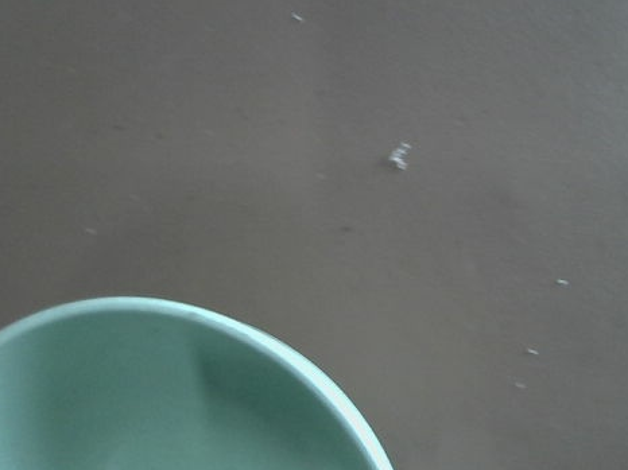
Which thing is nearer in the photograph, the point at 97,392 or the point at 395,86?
the point at 97,392

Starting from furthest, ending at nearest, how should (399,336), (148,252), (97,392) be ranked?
(148,252) > (399,336) > (97,392)

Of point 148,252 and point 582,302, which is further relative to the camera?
point 148,252

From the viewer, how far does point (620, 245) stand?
0.193 m

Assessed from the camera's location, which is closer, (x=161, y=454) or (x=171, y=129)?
(x=161, y=454)

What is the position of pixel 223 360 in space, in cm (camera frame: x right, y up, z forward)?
(-2.7, -3.7, 18.5)

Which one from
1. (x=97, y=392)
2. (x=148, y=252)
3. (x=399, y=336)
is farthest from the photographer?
(x=148, y=252)

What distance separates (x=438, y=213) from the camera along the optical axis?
0.206 m

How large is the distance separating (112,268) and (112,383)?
5.6cm

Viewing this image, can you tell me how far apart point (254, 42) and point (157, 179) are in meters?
0.060

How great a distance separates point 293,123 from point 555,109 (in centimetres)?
8.8

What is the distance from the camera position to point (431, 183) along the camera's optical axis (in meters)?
0.207

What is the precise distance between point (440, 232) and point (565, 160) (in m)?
0.047

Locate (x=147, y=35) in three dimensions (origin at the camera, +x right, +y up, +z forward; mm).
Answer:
(-60, 73, 231)

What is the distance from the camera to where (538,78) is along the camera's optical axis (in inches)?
7.91

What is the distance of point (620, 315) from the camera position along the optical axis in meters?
0.192

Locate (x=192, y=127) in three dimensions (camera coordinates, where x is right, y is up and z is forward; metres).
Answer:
(-0.043, 0.038, 0.226)

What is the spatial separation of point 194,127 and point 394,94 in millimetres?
72

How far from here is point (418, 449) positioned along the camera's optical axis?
0.665 ft

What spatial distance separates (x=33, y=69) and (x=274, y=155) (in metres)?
0.099

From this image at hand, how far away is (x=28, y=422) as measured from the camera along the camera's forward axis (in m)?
0.181

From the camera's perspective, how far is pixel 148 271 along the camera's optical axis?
0.742 ft

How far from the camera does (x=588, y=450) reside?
0.629 ft
